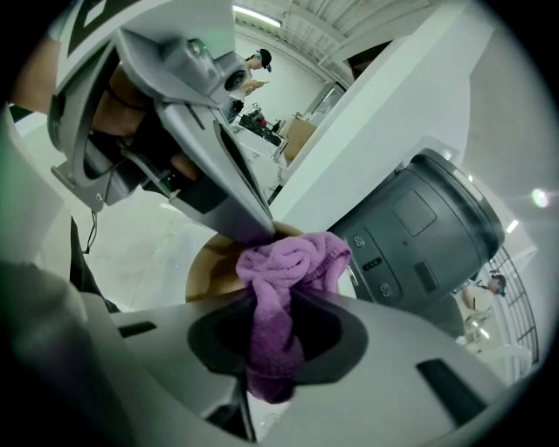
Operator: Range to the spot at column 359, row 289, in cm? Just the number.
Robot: 45.9
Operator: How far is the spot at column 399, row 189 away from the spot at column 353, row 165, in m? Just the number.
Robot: 0.239
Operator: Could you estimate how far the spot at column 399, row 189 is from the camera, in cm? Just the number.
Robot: 41.0
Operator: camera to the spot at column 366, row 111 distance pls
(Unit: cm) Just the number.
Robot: 29.9
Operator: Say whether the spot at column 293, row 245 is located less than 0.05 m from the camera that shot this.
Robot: No.
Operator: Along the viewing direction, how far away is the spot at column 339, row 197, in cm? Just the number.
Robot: 48.5
